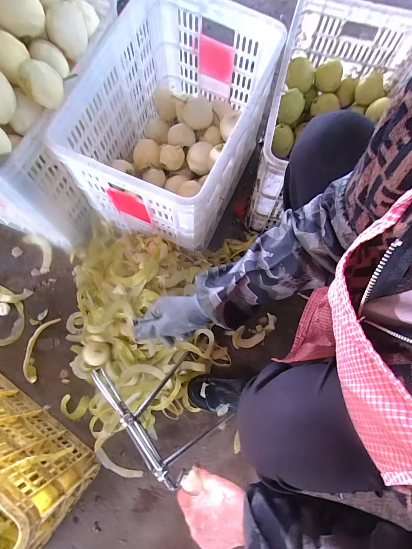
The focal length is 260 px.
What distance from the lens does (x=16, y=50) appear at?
1.827 ft

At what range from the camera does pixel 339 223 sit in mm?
325

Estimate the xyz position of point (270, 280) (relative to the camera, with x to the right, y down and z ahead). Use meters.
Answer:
(0.092, 0.016, 0.370)

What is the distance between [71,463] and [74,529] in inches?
8.11

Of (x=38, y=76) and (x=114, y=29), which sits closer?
(x=38, y=76)

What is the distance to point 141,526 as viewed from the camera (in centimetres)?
56.0

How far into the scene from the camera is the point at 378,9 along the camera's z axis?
773 millimetres

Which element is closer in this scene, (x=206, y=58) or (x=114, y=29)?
(x=114, y=29)

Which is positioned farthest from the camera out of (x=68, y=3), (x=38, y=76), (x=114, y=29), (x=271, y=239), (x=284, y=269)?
(x=114, y=29)

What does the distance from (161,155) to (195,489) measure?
75.2cm

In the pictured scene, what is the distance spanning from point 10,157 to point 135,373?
49.4cm

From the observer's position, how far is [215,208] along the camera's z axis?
0.745 m

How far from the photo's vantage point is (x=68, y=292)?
760mm

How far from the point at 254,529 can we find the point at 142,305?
47.3 cm

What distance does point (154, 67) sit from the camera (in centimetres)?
82.9

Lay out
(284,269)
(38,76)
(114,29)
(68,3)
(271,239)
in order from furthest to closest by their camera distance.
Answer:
(114,29)
(68,3)
(38,76)
(271,239)
(284,269)

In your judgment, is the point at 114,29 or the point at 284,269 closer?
the point at 284,269

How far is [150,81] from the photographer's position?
836mm

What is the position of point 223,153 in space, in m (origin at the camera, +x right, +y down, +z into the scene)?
(0.038, -0.235, 0.588)

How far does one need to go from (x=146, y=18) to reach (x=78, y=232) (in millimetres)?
539

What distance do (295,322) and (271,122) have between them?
1.604 feet

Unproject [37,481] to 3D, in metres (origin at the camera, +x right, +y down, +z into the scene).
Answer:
(-0.314, 0.392, 0.427)

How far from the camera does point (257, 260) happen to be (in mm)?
389
